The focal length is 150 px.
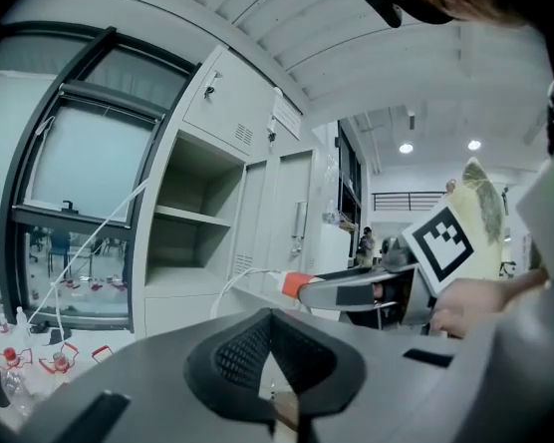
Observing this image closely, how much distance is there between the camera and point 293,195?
404mm

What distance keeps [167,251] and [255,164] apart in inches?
23.83

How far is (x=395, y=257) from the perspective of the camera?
141 mm

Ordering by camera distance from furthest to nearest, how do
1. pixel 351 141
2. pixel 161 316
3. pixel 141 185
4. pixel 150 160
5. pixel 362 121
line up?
pixel 351 141 → pixel 362 121 → pixel 150 160 → pixel 141 185 → pixel 161 316

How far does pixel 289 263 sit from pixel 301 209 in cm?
14.1

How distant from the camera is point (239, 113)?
489 millimetres

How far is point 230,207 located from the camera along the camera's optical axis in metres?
0.563

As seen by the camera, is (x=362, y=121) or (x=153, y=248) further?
(x=362, y=121)

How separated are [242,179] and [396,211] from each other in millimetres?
6921

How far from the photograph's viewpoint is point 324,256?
3.193 ft

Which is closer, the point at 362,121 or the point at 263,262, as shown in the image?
the point at 263,262

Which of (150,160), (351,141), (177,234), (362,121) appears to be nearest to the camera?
(177,234)

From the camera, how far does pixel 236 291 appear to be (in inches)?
18.43

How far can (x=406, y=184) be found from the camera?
5138 millimetres

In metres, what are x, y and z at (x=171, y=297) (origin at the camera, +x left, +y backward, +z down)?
(0.276, -0.314, 0.197)

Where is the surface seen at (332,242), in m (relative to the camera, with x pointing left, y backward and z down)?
(-0.401, -1.050, 0.151)

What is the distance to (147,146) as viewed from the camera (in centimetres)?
77.0

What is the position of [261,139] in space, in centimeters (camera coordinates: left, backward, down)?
(5.9, -57.2, -33.3)

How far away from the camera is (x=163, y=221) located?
2.081ft

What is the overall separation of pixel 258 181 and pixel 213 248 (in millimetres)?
339

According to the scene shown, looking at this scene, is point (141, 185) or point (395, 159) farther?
point (395, 159)

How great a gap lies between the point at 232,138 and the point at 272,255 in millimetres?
408

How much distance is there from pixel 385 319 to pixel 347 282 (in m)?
0.096
